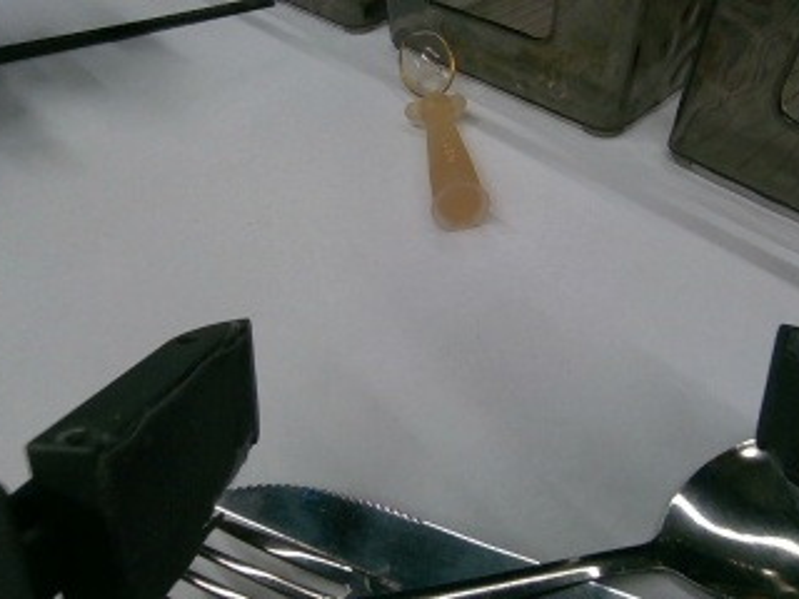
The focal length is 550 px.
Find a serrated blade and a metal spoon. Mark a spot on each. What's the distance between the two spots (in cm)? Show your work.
Serrated blade: pixel (368, 535), depth: about 12.5 cm
Metal spoon: pixel (747, 540), depth: about 11.7 cm
Gap in the image plane: about 8.3 cm
Depth gap = 12.5 - 11.7 = 0.8 cm
Distance = sqrt(gap in the image plane^2 + depth gap^2) = sqrt(8.3^2 + 0.8^2) = 8.3 cm
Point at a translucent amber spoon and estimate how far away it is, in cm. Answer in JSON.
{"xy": [428, 61], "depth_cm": 28.3}
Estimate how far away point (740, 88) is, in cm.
18.2
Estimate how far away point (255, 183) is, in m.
0.225
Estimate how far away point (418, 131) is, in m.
0.242
